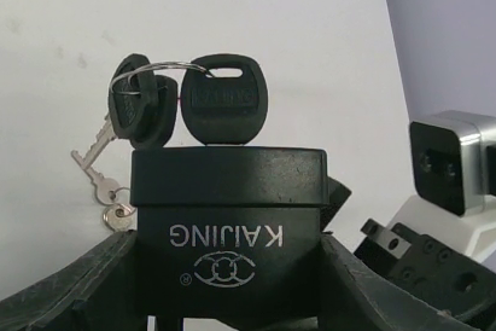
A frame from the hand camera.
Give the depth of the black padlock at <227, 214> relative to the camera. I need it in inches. Somewhere near 5.0 in.
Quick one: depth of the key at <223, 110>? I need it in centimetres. Looks like 13.5 cm.
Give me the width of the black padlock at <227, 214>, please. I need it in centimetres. 5.0 cm wide.
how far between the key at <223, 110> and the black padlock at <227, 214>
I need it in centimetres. That's roughly 3.0 cm.
